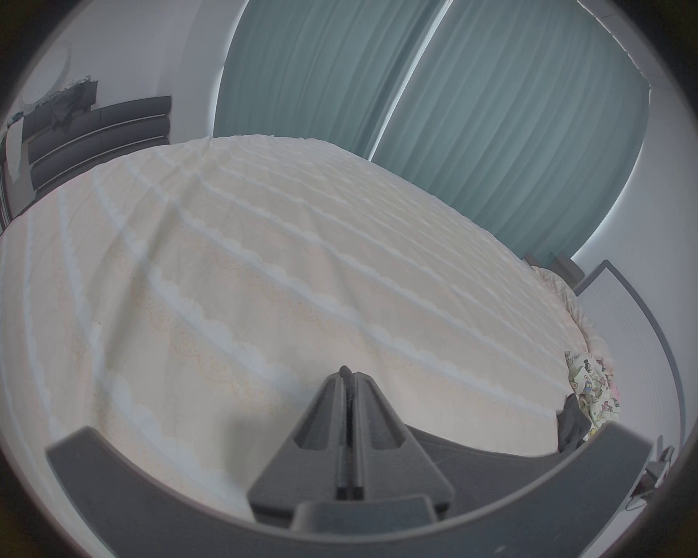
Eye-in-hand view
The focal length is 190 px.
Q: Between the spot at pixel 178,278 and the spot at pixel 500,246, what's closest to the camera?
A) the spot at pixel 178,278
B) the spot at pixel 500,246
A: A
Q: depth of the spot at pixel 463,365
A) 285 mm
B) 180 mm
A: B
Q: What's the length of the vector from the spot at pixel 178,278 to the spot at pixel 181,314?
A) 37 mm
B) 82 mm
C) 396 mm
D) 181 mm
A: A
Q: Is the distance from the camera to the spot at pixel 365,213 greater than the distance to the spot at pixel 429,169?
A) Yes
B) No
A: B
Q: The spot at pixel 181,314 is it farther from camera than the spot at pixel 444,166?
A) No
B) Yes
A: A
